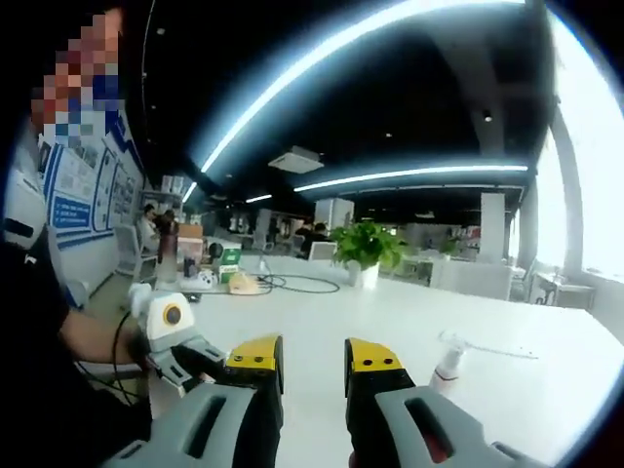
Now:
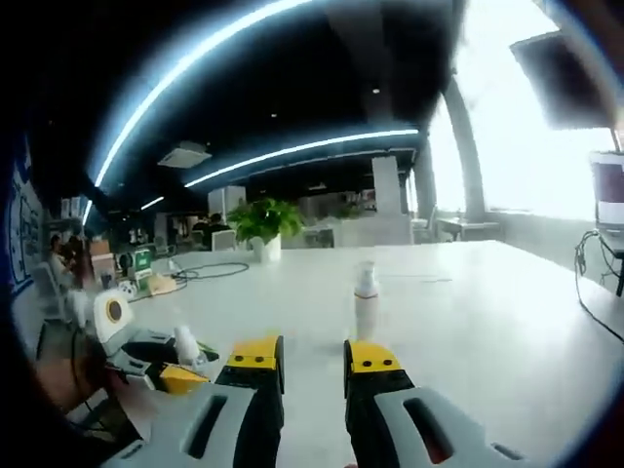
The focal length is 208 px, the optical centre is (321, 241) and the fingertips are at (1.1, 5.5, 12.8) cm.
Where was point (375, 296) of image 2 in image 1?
[458, 377]
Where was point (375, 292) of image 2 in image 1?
[459, 374]
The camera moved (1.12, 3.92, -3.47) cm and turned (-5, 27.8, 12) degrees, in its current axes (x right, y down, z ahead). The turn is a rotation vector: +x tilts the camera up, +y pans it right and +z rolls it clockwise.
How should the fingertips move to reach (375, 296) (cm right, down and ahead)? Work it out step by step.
In image 1: (458, 377)
Lens distortion: too large to triangulate
Depth by eye ≈ 26.4 cm
Right of the camera ≈ 7.3 cm
Down from the camera ≈ 7.4 cm
Offset = (right, down, depth) − fingertips = (7.3, 7.4, 26.4) − (1.1, 5.5, 12.8) = (6.2, 1.9, 13.6) cm
If I closed now, would that point be between the fingertips? no
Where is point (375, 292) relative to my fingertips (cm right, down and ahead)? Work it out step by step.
In image 1: (459, 374)
Lens distortion: too large to triangulate
Depth by eye ≈ 26.4 cm
Right of the camera ≈ 7.3 cm
Down from the camera ≈ 6.9 cm
Offset = (right, down, depth) − fingertips = (7.3, 6.9, 26.4) − (1.1, 5.5, 12.8) = (6.2, 1.4, 13.6) cm
If I closed now, would that point be between the fingertips? no
